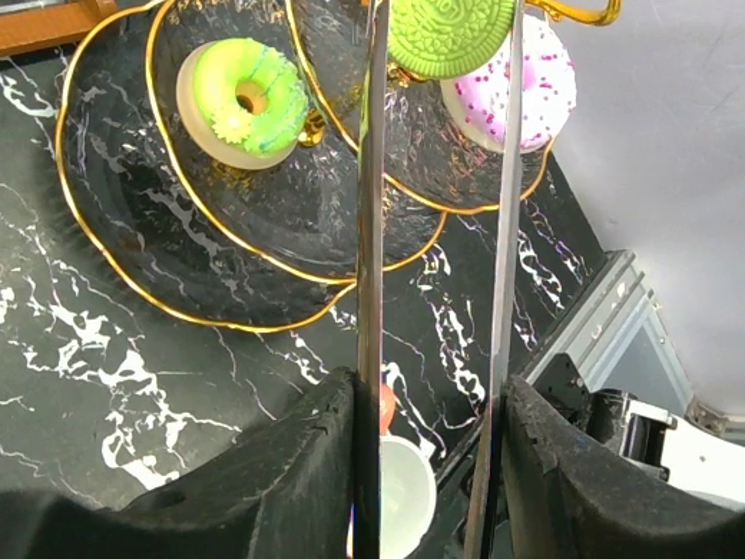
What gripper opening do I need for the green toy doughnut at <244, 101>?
65 millimetres
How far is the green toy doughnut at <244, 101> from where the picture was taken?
319 millimetres
